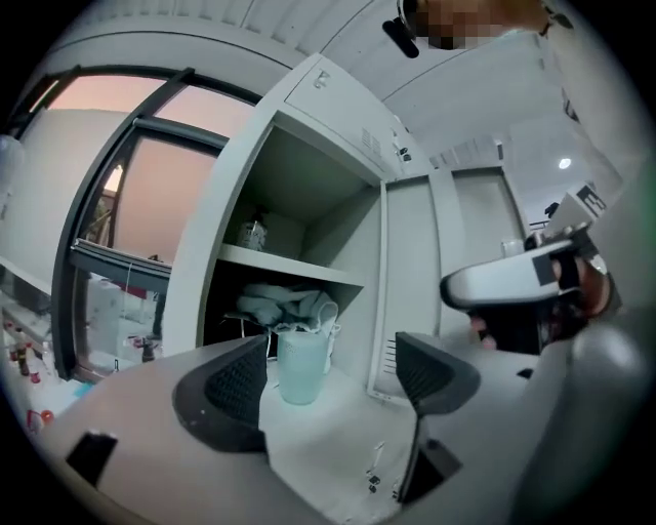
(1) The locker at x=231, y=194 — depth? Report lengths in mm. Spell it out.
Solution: one hundred thirty-three millimetres
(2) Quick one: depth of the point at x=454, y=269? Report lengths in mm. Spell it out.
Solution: one hundred ninety-nine millimetres
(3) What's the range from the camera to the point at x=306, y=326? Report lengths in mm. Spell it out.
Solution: three hundred thirty-five millimetres
